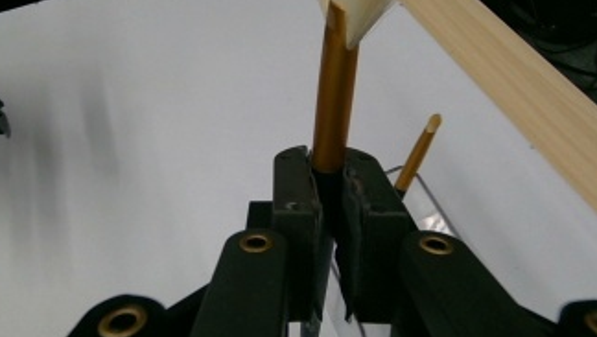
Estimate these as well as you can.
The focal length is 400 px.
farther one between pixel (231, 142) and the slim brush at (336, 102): pixel (231, 142)
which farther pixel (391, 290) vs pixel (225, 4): pixel (225, 4)
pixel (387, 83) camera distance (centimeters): 37.1
